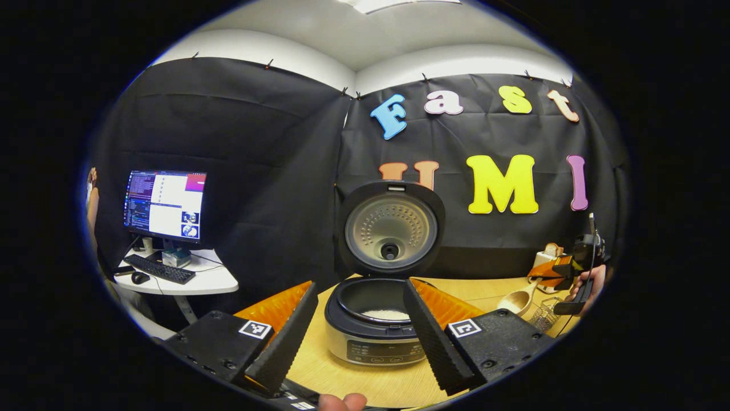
Q: Give the depth of the spot at pixel (258, 185) relative to the camera.
A: 0.777 meters.
Q: Compute the depth of the spot at pixel (337, 258) in camera coordinates.
A: 1.041 meters.
Q: In this picture, how far from the camera is the spot at pixel (365, 173)?
A: 1.014 meters.
Q: Am I right that the spot at pixel (359, 114) is closer to the camera than the spot at pixel (478, 275), or not? (Y/N)
A: N.
Q: In this photo, does the spot at pixel (470, 131) lie less than 1 meter from the point the shot was taken from? (Y/N)
A: Y.
Q: Distance of the spot at pixel (231, 203) from the lens?
A: 0.689 meters.
